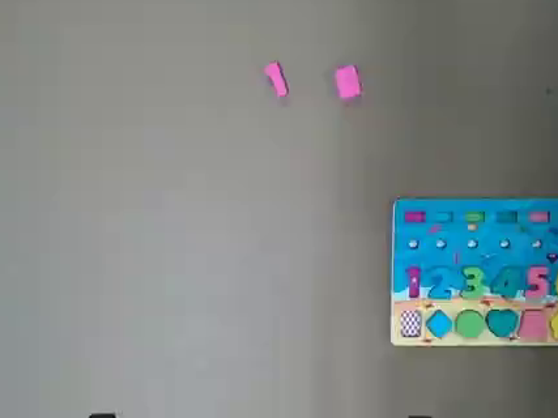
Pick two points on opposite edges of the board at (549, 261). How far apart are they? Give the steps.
Physical size ≈ 17.6 cm
Opposite edges: (549, 199), (549, 344)
Size in the image = 344 − 199 = 145 px
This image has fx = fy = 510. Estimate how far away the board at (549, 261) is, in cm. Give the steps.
Distance = focal length × physical size ÷ size in the image = 510 × 17.6 ÷ 145 = 61.9 cm
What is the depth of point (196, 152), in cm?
59.5
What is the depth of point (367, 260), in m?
0.609
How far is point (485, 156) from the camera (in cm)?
58.9
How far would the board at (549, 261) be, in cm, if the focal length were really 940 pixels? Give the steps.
Distance = focal length × physical size ÷ size in the image = 940 × 17.6 ÷ 145 = 114.1 cm
